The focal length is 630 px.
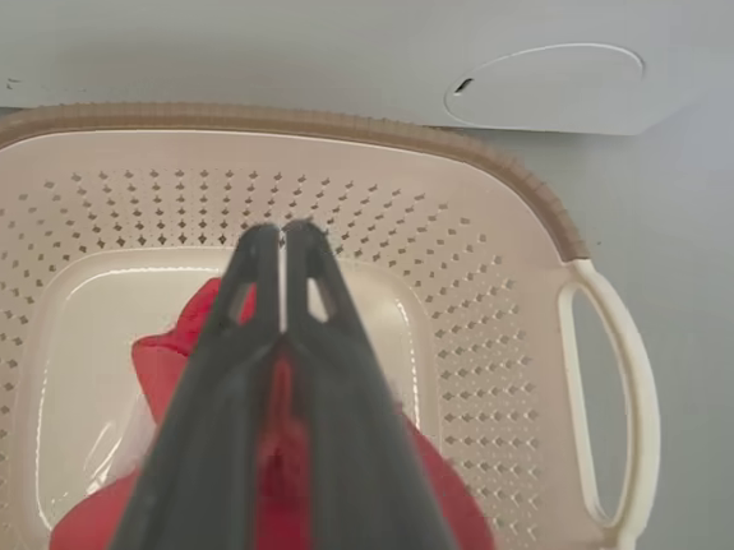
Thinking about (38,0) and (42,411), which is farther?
(42,411)

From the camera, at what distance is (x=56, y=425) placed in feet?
1.200

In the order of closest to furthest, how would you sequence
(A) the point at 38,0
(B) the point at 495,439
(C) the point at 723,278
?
(A) the point at 38,0 → (B) the point at 495,439 → (C) the point at 723,278

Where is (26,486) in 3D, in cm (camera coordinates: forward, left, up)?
(34.8, 19.2, -12.0)

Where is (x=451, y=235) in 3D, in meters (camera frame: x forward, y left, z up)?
(0.355, -0.045, 0.022)

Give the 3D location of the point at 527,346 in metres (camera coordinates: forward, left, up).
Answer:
(0.338, -0.080, -0.035)

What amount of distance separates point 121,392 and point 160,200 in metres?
0.125

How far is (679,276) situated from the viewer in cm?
49.3

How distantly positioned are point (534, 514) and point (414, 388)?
11.3cm

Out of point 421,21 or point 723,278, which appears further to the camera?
point 723,278

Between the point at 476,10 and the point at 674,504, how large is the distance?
1.135 feet

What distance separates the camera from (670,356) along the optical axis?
475 mm

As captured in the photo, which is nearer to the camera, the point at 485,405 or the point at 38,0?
the point at 38,0

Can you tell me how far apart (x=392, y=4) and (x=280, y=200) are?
0.390 feet

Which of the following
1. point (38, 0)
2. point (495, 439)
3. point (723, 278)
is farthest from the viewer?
point (723, 278)

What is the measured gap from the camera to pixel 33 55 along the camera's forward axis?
316 millimetres

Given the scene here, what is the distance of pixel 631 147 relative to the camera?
1.660 ft

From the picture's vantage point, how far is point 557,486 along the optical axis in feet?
1.026

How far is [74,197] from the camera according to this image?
12.11 inches

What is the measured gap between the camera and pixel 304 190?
1.094 feet

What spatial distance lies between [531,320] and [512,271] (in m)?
0.027

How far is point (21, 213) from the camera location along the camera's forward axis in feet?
0.956

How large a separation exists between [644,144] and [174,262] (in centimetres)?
37.1
